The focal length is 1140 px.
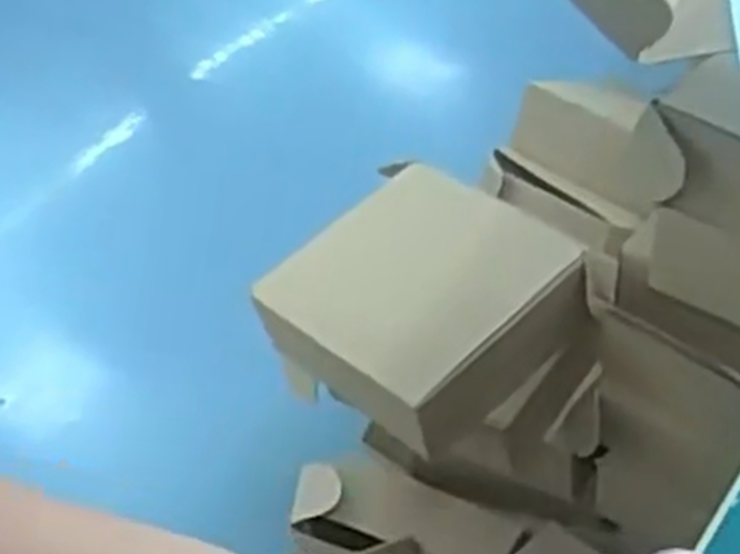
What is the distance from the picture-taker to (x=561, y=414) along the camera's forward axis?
3.153ft

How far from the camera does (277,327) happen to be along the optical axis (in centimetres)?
91.3

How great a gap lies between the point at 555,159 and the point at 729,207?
41.7 cm

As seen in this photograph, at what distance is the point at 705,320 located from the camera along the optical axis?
29.56 inches

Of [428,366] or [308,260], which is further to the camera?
[308,260]

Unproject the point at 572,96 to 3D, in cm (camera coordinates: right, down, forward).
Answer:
(20.1, -17.9, 112.9)

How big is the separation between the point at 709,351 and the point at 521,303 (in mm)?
174

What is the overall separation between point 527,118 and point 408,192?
0.188 metres

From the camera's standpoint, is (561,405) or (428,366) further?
(561,405)

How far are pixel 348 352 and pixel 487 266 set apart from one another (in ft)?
0.451

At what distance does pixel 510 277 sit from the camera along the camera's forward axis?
894 millimetres

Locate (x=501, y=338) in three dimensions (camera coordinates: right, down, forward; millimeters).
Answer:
(102, 48, 878)

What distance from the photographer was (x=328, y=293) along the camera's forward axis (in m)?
0.915

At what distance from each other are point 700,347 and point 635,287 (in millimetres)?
67

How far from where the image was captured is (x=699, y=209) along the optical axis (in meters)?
0.703

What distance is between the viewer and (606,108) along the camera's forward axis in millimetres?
1091

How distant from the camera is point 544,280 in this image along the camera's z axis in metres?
0.891

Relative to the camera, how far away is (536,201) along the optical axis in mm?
1084

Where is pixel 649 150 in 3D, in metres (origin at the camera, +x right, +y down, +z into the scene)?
(0.250, -0.114, 1.008)

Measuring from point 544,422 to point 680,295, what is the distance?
0.751 ft
